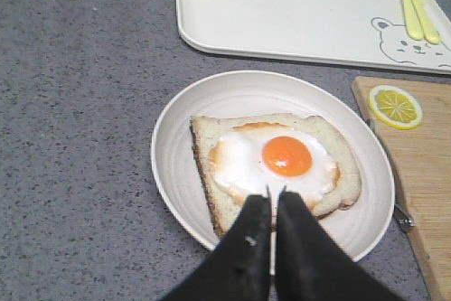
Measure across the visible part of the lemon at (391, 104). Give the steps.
Physical size: about 5.9 cm
Endpoints: (369, 93), (421, 120)
Size in pixels = sqrt((421 - 369)^2 + (120 - 93)^2) = 59 px
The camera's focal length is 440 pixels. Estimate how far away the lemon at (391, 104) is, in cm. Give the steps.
Depth = focal length * physical size / size in pixels = 440 * 5.9 / 59 = 44.0 cm
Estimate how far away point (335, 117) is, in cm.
41.2
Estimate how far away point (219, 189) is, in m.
0.33
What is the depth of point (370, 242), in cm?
32.4
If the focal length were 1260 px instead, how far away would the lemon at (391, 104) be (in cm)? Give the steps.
Depth = focal length * physical size / size in pixels = 1260 * 5.9 / 59 = 126.0 cm
